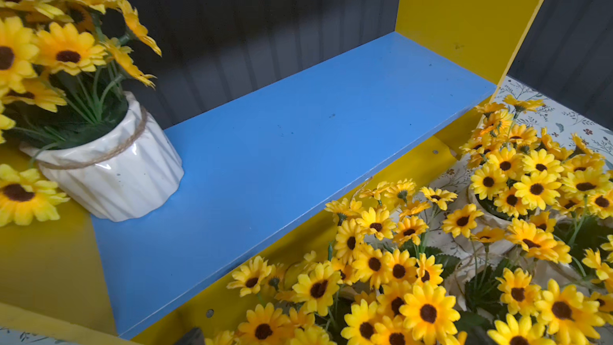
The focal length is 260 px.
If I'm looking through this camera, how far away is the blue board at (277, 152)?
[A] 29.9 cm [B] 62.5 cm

[A] 29.9 cm

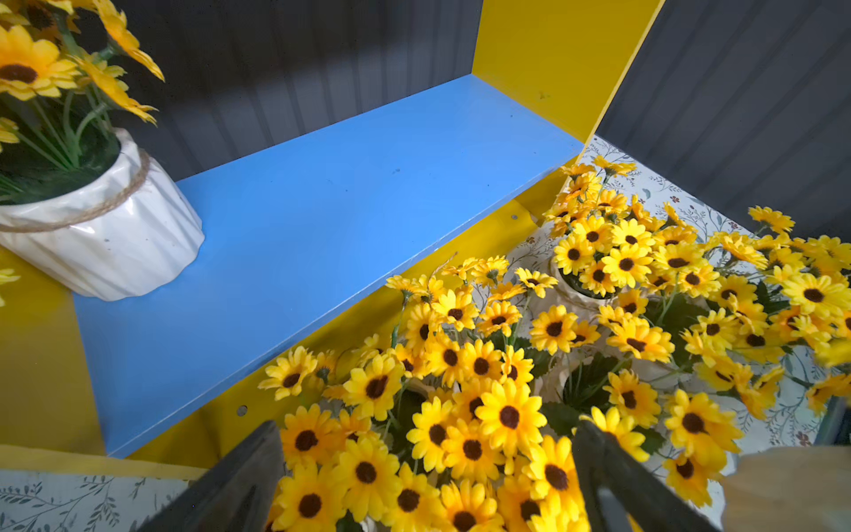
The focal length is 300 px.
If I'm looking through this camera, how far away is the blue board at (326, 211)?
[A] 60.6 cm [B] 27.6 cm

[B] 27.6 cm

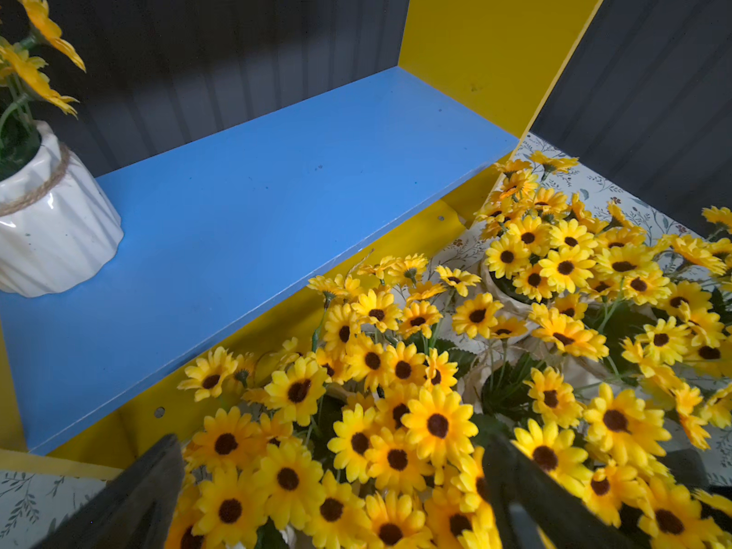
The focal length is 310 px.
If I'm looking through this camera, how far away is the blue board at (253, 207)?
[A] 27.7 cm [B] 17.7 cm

[A] 27.7 cm

